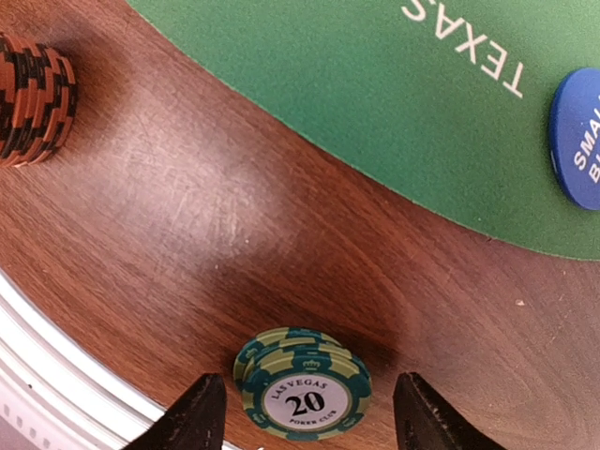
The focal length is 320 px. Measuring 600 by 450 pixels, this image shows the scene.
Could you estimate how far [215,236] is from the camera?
0.282 feet

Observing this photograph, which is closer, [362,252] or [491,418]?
[362,252]

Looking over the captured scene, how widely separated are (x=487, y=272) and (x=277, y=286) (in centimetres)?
6.6

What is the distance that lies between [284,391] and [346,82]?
0.086 meters

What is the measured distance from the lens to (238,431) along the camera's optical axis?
0.352 ft

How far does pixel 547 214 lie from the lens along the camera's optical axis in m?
0.082

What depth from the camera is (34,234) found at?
85 mm

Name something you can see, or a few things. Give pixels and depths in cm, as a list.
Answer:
- green mat [375,84]: 7.3 cm
- blue disc [577,141]: 7.2 cm
- tabletop [234,216]: 8.4 cm

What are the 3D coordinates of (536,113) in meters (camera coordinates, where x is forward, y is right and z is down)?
(0.074, 0.070, -0.033)

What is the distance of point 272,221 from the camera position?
3.34 inches

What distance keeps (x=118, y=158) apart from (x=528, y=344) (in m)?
0.159

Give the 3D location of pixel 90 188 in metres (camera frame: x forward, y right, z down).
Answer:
(0.082, -0.066, -0.010)

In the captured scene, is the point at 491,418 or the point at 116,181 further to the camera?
the point at 491,418

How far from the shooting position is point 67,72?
0.069 metres

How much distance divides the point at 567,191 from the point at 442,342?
2.59 inches

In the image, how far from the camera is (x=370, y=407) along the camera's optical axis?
0.340 feet

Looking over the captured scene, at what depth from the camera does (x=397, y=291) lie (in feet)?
0.297
